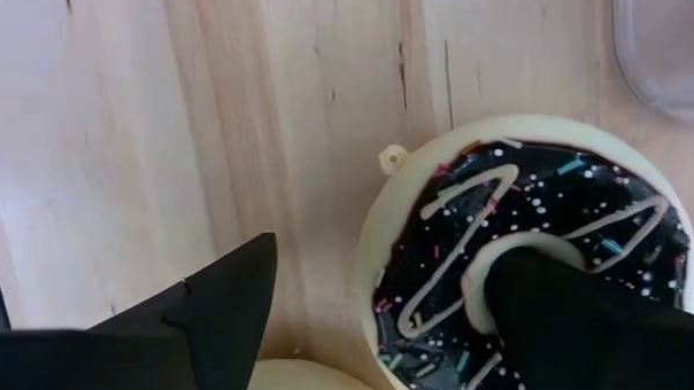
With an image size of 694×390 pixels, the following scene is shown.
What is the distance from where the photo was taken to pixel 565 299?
6.9 cm

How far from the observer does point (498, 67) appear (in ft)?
0.330

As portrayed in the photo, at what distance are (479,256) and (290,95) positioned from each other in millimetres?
66

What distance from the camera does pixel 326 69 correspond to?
0.338 feet

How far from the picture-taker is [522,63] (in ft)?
0.328

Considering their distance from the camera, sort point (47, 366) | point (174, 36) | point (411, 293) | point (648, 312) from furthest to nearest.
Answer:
point (174, 36) → point (411, 293) → point (648, 312) → point (47, 366)

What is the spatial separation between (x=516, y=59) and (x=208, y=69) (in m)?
0.086

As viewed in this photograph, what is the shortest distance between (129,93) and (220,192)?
1.51 inches

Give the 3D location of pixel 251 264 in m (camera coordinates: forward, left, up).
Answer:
(0.085, 0.022, -0.016)

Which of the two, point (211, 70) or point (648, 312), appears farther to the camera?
point (211, 70)

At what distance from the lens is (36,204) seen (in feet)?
0.372

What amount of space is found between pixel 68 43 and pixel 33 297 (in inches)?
3.14

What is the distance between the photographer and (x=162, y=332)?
5.7 cm

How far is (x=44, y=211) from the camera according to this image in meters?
0.114

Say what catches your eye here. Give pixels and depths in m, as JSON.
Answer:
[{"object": "doughnut", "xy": [502, 203], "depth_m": 0.079}]

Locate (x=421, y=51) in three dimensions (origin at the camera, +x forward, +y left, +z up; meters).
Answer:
(0.101, -0.020, 0.040)

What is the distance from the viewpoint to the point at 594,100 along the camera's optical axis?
0.330 feet

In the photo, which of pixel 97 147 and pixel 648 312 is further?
pixel 97 147
